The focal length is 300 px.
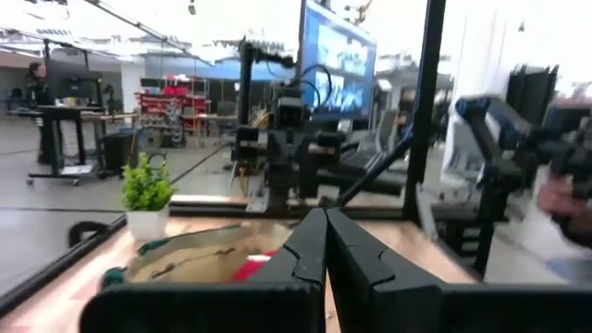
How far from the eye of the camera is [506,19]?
9.667ft

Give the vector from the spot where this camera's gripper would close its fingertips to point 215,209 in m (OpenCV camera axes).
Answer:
(-0.215, 0.080, 0.635)

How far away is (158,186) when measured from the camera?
0.604m

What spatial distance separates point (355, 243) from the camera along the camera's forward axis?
0.253 ft

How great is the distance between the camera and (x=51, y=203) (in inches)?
104.41

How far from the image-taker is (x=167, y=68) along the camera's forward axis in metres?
4.226

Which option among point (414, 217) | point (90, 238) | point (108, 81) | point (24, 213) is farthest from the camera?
point (108, 81)

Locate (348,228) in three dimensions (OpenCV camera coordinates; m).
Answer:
(0.014, 0.017, 0.086)

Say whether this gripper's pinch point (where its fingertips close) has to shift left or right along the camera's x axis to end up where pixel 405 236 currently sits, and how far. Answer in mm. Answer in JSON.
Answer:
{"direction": "right", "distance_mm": 227}

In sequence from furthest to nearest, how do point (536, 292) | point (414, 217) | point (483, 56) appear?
1. point (483, 56)
2. point (414, 217)
3. point (536, 292)

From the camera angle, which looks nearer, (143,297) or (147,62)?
(143,297)

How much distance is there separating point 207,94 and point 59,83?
1698mm

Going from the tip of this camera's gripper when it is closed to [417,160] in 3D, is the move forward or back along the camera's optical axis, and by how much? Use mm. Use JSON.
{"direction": "forward", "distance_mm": 628}

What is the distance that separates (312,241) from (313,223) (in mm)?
15

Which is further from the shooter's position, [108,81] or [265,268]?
[108,81]

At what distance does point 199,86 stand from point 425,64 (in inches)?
161.74

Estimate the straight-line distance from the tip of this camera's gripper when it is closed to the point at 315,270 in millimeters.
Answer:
47

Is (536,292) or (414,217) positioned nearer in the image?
(536,292)

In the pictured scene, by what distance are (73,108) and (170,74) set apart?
1292 mm

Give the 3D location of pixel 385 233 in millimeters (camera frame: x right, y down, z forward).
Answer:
(195, 144, 672)

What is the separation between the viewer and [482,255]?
83.6 centimetres

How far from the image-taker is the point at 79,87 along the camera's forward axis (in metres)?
3.508

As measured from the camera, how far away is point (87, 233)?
0.590m

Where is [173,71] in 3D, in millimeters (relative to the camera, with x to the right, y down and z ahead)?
(-1778, -1392, 4239)

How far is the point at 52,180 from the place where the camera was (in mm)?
3257

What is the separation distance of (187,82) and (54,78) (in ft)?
4.947

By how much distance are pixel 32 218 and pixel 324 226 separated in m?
3.225
